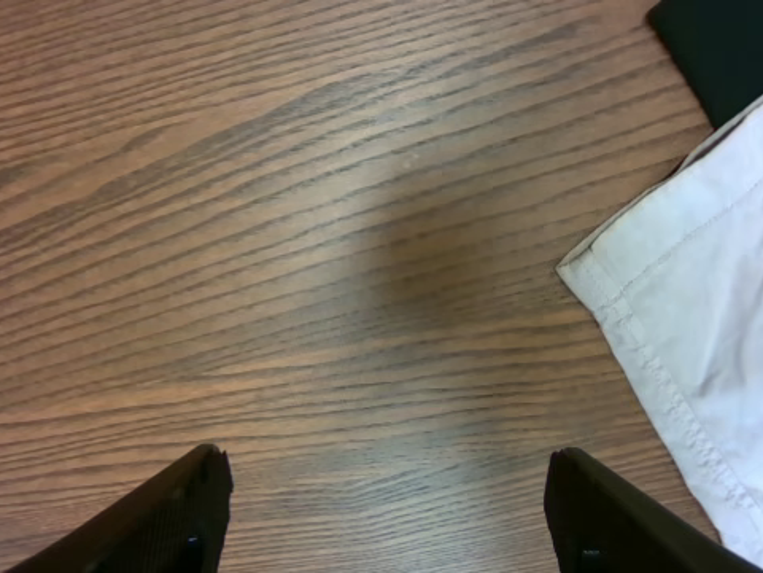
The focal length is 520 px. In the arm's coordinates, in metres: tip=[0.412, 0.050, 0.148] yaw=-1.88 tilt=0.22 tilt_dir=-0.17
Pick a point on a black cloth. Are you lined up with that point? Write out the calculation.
Black cloth: at (738, 40)
Spot straight below the gripper: (397, 290)
Offset right in the image ≈ 0.139 m
Offset up in the image ≈ 0.110 m
Image right, in the arm's axes = (cos(yaw), sin(yaw)) = (cos(-1.88), sin(-1.88)) = (-0.304, -0.953)
Image up, in the arm's axes = (-sin(yaw), cos(yaw)) = (0.953, -0.304)
Move = offset right × image right + offset up × image up = 0.139 × (-0.304, -0.953) + 0.110 × (0.953, -0.304) = (0.063, -0.166) m
Goal = tip + move = (0.412, 0.050) + (0.063, -0.166) = (0.475, -0.116) m
Distance to move = √(0.063² + (-0.166)²) = 0.178 m
Lined up (within 0.02 m)? 0.178 ≥ 0.02, so no
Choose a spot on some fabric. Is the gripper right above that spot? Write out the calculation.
Fabric: at (735, 280)
Spot straight below the gripper: (397, 290)
Offset right in the image ≈ 0.152 m
Offset up in the image ≈ 0.009 m
Image right, in the arm's axes = (cos(yaw), sin(yaw)) = (cos(-1.88), sin(-1.88)) = (-0.304, -0.953)
Image up, in the arm's axes = (-sin(yaw), cos(yaw)) = (0.953, -0.304)
Move = offset right × image right + offset up × image up = 0.152 × (-0.304, -0.953) + 0.009 × (0.953, -0.304) = (-0.038, -0.148) m
Goal = tip + move = (0.412, 0.050) + (-0.038, -0.148) = (0.374, -0.098) m
Distance to move = √((-0.038)² + (-0.148)²) = 0.153 m
Lined up (within 0.02 m)? 0.153 ≥ 0.02, so no
